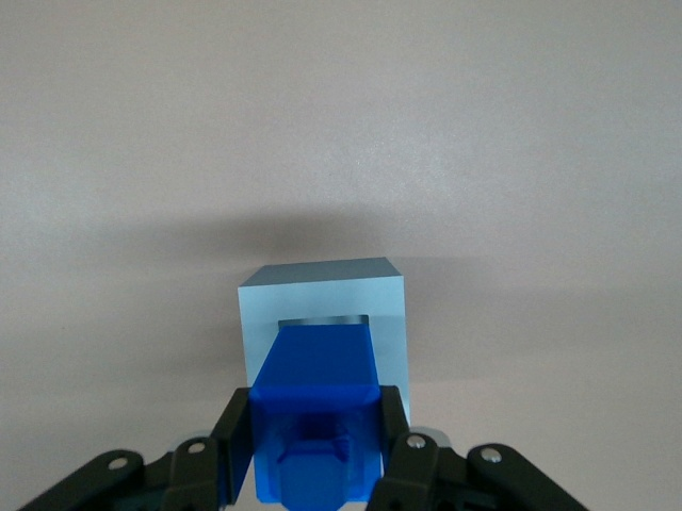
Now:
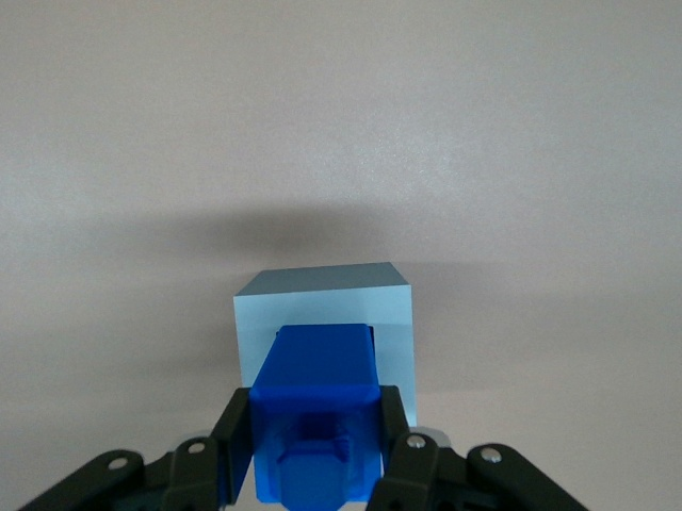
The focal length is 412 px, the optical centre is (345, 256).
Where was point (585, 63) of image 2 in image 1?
[569, 68]
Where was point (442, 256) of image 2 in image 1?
[435, 251]
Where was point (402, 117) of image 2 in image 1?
[396, 120]
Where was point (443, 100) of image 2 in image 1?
[435, 103]
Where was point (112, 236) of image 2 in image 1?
[121, 234]
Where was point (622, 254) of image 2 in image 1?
[606, 249]
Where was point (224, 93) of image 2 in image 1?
[227, 97]
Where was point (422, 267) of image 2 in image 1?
[416, 262]
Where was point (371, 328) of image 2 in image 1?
[367, 321]
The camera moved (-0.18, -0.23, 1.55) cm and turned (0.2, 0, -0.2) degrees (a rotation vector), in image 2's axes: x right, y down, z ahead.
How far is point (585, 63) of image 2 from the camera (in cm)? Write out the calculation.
Same point in image 1: (569, 68)
Lens distortion: small
With the camera's turn undone = (569, 68) rotated by (-0.2, 0, 0.2) degrees = (569, 71)
Parallax in x = 569 - 585 = -16 px
Pixels from centre = 569 - 345 = 224 px
Depth = (focal length · move right - pixels from centre · move ahead) / parallax = (412 · (-0.18) - 224 · 1.55) / (-16) = (-74.16 - 347.2) / (-16) = -421.36 / (-16) = 26.3 cm
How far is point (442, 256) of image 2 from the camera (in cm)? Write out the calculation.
Same point in image 1: (435, 251)
Lens distortion: small
With the camera's turn undone = (435, 251) rotated by (-0.2, 0, 0.2) degrees = (435, 253)
Parallax in x = 435 - 442 = -7 px, too small to triangulate
Depth by eye ≈ 28.7 cm
